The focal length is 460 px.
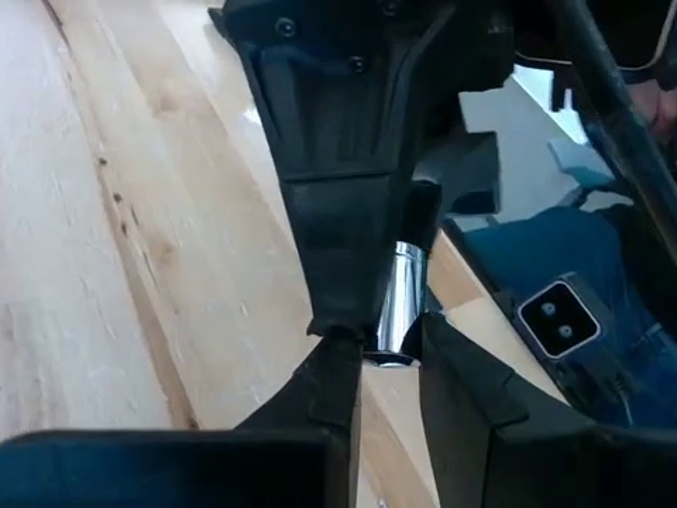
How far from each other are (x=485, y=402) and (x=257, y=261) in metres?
0.212

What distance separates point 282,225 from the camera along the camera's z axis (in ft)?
0.958

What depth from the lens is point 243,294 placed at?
248 mm

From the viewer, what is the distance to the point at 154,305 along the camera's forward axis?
0.727 ft

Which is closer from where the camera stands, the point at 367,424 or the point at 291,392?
the point at 291,392

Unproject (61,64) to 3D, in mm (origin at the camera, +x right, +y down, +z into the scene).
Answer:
(-174, -119, 292)

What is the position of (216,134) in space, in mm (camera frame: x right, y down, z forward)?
(-83, -81, 315)

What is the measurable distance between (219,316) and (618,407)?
0.874ft

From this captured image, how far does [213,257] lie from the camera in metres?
0.254

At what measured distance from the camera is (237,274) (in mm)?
255

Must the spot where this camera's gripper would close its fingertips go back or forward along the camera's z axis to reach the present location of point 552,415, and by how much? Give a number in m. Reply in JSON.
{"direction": "back", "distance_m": 0.048}

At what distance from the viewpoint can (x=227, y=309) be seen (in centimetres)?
23.8

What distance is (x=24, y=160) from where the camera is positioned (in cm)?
23.9

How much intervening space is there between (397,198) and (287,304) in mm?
166

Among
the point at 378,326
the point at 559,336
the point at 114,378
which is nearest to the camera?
the point at 378,326

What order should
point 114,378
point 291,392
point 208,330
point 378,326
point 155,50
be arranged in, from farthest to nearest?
point 155,50 → point 208,330 → point 114,378 → point 378,326 → point 291,392

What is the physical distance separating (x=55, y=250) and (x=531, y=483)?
22.9cm

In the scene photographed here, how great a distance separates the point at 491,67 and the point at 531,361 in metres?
0.251

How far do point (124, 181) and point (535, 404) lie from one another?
252 mm

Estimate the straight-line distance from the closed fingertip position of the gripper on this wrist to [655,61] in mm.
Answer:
112

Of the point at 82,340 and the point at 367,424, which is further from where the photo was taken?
the point at 367,424

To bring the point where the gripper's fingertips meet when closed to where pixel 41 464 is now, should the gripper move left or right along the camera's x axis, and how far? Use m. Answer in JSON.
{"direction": "left", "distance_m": 0.037}

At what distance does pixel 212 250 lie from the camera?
256 mm

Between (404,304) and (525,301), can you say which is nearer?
(404,304)

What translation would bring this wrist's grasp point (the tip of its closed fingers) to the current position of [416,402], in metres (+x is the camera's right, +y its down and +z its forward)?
(0.030, 0.063, 0.145)

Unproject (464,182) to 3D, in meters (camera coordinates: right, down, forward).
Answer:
(0.042, -0.024, 0.151)

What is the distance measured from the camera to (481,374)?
0.240 feet
